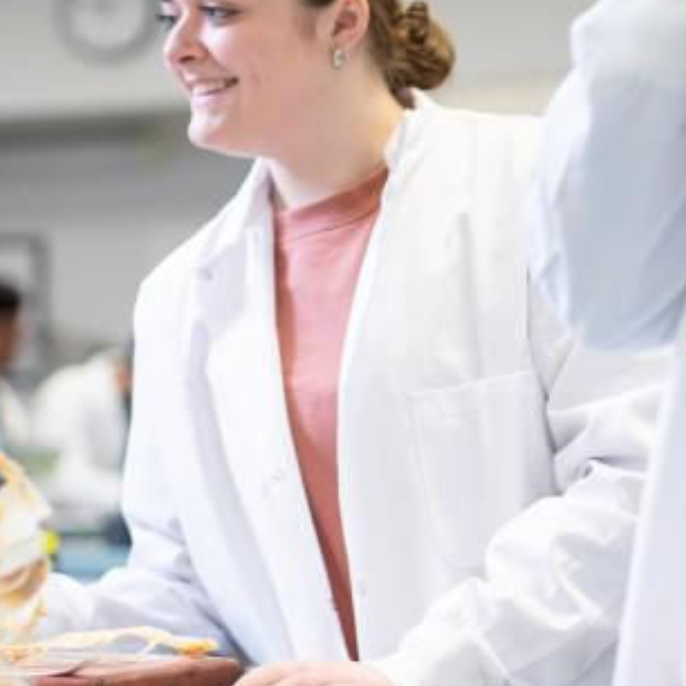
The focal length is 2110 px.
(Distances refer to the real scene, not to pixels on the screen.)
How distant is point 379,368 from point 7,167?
7416mm

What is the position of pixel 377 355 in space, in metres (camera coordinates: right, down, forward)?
(0.03, 0.01, 2.11)

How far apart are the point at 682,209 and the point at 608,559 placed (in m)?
0.68

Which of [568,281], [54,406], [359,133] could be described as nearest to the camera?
[568,281]

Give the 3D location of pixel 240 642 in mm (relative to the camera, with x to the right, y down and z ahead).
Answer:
(-102, 299, 2120)

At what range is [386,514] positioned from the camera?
2083 millimetres

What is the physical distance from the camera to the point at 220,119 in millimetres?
2226

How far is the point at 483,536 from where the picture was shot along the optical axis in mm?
2079

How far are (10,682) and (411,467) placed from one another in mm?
863

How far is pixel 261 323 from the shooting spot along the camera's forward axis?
7.27 ft

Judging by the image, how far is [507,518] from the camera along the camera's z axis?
6.81ft

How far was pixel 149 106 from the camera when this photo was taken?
24.0ft

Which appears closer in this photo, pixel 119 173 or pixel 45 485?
pixel 45 485

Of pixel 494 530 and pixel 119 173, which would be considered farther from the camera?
pixel 119 173

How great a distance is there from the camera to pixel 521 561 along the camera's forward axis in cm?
194

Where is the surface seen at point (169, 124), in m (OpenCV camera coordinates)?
(-0.74, -0.93, 8.89)

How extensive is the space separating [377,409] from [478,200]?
0.26 m

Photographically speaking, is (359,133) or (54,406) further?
(54,406)

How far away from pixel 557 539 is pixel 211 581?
0.38 metres

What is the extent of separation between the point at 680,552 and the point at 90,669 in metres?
0.42

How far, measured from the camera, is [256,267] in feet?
7.45

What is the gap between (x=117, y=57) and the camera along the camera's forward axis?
724 cm

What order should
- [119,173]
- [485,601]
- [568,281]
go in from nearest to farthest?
[568,281] < [485,601] < [119,173]
